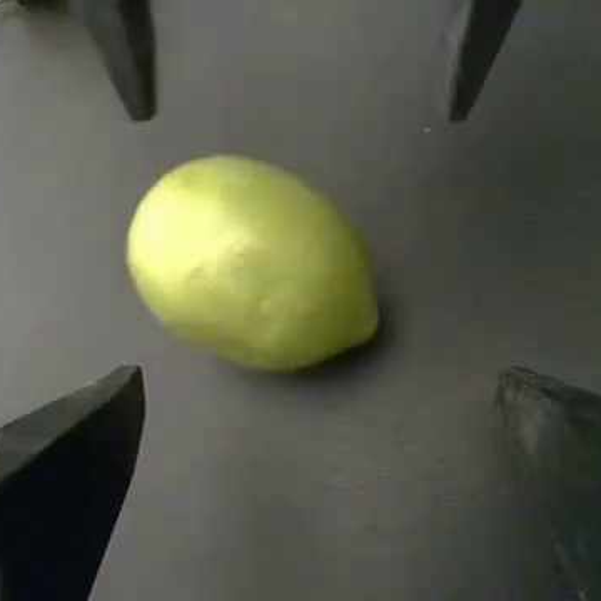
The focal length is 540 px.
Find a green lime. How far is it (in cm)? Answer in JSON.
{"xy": [249, 264], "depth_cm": 11.7}
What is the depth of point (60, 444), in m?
0.072
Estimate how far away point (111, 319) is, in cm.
16.8
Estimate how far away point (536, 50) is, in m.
0.161
